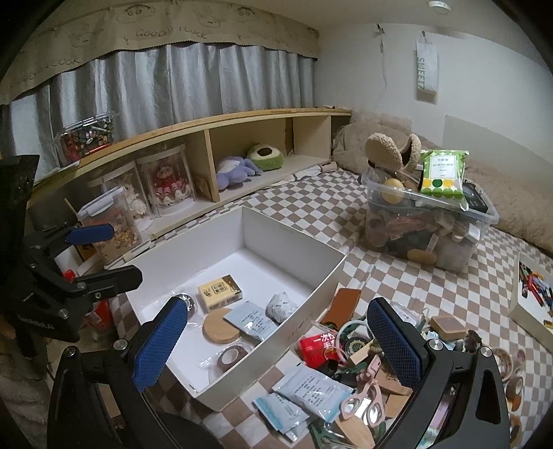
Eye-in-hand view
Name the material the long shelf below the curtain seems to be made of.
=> Wood
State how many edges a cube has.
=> Twelve edges
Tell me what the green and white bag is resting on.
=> A clear plastic bin full of items
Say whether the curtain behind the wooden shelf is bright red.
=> No, the curtain is grey.
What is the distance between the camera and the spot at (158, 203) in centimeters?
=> 62.4 cm
